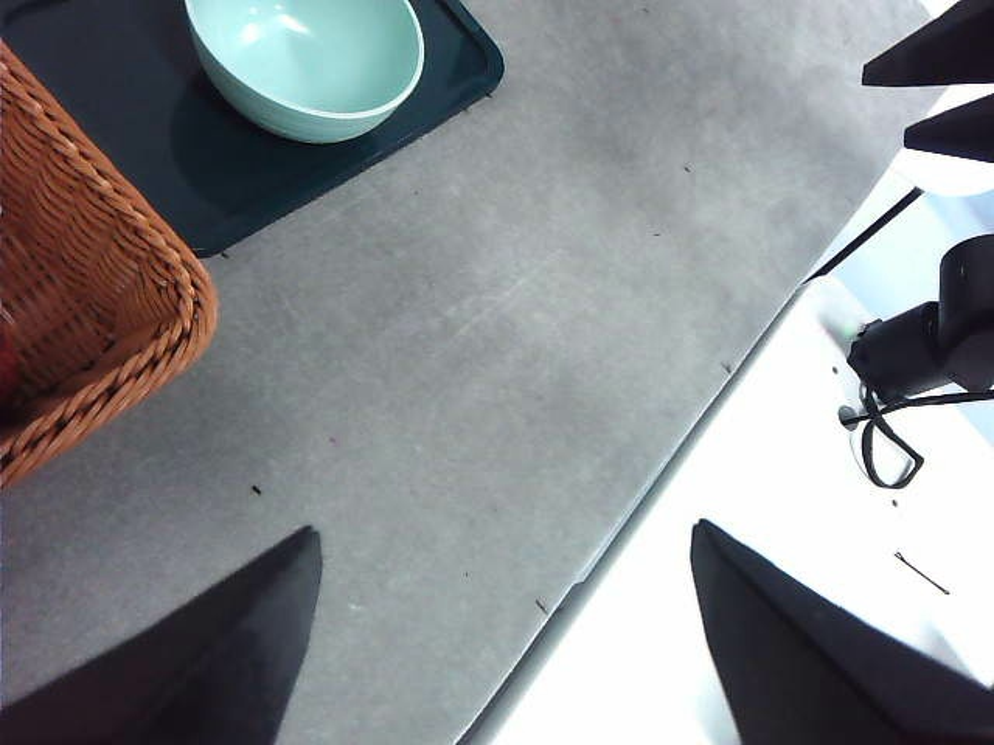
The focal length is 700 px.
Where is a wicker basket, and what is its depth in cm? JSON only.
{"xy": [95, 309], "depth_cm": 31.9}
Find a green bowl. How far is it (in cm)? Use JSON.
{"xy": [306, 64], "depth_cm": 42.1}
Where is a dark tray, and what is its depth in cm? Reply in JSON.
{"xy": [449, 70], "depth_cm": 46.6}
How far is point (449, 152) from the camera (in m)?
0.448
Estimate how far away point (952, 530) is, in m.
0.533
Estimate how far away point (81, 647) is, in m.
0.285
